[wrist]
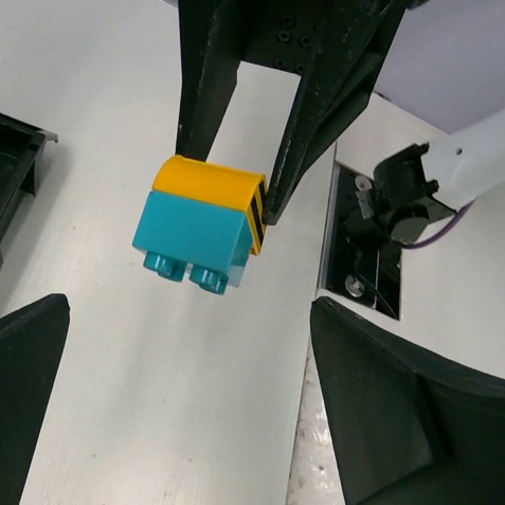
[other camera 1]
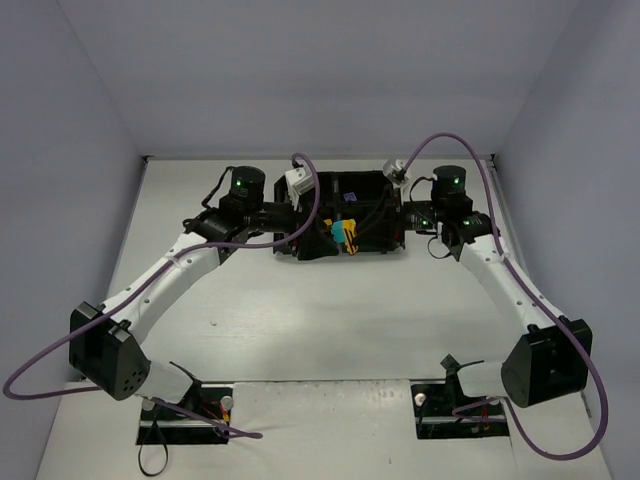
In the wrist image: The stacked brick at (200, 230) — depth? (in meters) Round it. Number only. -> 0.12
